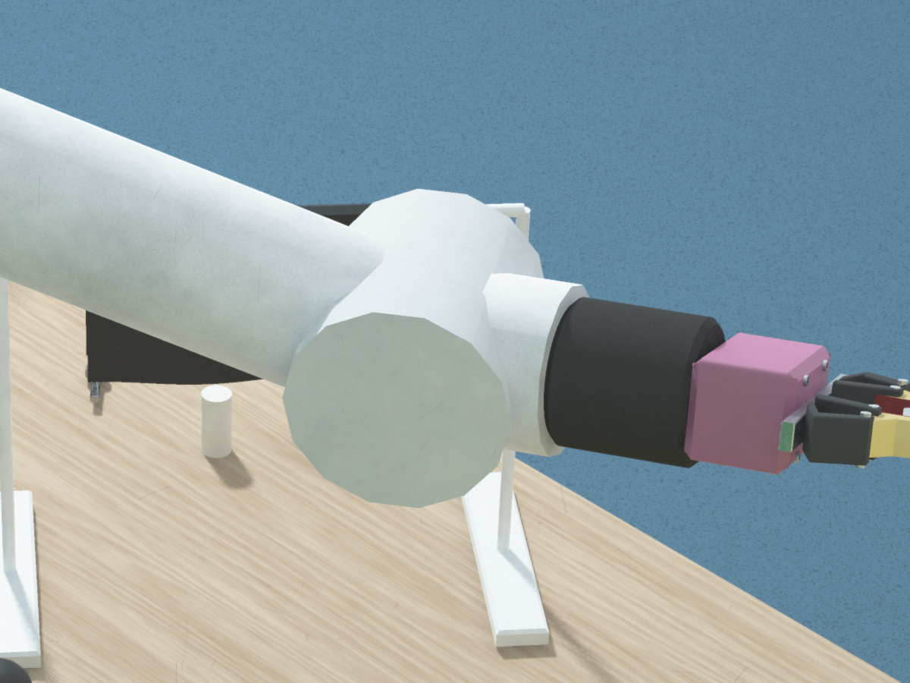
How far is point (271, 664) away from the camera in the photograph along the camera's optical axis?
198.9 cm

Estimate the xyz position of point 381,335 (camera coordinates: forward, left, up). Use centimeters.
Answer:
(153.4, 3.2, 0.3)

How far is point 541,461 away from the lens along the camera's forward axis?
3280 millimetres

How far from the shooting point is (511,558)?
206.4 centimetres

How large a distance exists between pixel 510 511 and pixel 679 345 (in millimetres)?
535

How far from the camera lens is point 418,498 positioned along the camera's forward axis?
1.57 metres

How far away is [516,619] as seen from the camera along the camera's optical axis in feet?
6.61

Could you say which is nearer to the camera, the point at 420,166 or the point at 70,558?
the point at 70,558

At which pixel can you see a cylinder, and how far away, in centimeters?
[216, 421], 214.6 centimeters

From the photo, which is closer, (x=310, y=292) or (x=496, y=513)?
(x=310, y=292)

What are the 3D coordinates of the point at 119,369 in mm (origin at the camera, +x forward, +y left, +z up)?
(1964, 185, -16)

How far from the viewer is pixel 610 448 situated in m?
1.55

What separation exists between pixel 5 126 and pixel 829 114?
2.42 meters

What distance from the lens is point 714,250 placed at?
361.7 centimetres

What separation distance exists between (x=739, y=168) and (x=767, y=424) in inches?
89.19

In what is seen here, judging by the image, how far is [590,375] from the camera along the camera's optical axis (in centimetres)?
153.9

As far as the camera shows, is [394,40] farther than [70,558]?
Yes

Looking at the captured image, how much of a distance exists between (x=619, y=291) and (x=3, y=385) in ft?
5.36
